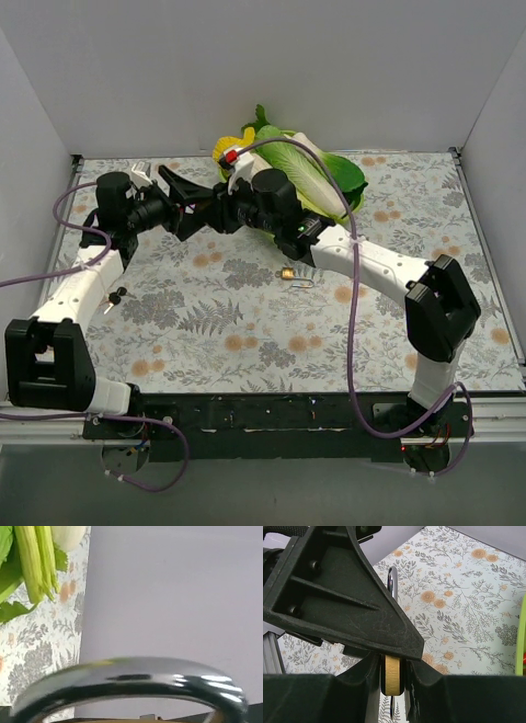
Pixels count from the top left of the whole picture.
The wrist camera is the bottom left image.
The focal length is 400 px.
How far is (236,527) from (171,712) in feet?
1.30

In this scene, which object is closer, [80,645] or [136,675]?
[136,675]

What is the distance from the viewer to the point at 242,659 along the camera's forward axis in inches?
32.35

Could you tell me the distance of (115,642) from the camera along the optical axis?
2.854ft

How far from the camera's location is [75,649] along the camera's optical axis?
0.82 metres

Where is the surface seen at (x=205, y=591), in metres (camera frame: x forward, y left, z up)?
(0.829, -0.149, 0.066)

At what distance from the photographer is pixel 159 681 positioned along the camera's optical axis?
0.08 metres

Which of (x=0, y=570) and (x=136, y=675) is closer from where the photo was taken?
(x=136, y=675)

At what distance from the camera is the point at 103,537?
2.821 ft

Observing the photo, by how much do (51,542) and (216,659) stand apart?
1.719 ft

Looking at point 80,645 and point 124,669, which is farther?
point 80,645

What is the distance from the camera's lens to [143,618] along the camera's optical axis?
855 mm

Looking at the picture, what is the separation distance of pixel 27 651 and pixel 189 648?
0.37m

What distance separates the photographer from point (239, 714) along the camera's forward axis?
9.0 cm

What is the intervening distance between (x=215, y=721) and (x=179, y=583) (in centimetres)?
75.5

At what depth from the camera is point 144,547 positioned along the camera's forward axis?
0.85 meters

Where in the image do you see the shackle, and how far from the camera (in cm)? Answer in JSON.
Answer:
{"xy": [128, 673], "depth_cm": 7.7}

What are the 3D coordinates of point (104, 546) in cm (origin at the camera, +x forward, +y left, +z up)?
(86.0, 5.7, 16.2)
